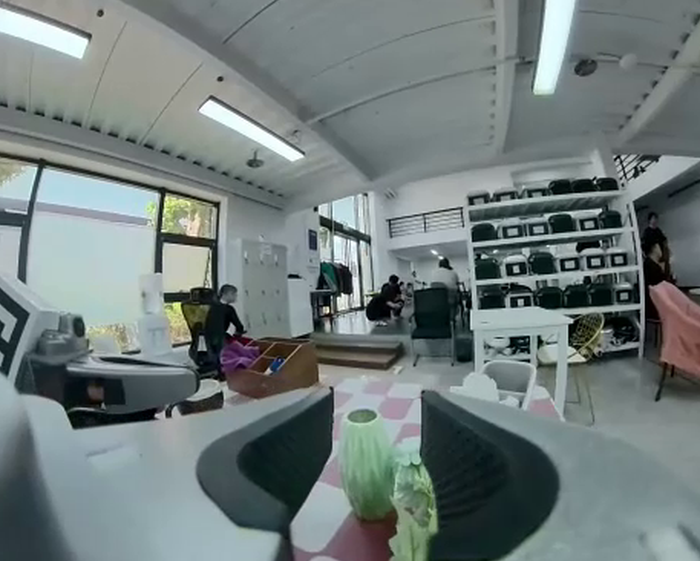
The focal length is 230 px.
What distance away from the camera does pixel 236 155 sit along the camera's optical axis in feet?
9.305

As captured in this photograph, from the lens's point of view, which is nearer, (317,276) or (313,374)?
(313,374)

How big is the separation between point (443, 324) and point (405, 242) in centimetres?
319.8

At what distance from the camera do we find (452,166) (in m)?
2.834

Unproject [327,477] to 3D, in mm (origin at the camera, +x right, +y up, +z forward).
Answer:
(-36, -256, 251)

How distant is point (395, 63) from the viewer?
1502 mm

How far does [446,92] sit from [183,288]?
417.5 cm

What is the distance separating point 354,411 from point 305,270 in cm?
481.3

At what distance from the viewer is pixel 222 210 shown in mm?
3460

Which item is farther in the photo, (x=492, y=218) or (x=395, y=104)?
(x=492, y=218)

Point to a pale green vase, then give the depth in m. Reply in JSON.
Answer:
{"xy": [368, 463], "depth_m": 0.174}

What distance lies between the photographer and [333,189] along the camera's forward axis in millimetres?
3820

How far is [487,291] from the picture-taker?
7.678ft

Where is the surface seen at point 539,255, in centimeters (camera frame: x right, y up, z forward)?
(202.9, 27.0, 199.2)

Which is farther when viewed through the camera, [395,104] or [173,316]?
[173,316]

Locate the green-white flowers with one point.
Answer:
(414, 518)

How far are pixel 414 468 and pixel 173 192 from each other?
13.436 feet

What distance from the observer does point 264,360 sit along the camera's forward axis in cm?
56.8

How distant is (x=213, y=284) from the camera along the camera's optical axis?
3463 millimetres
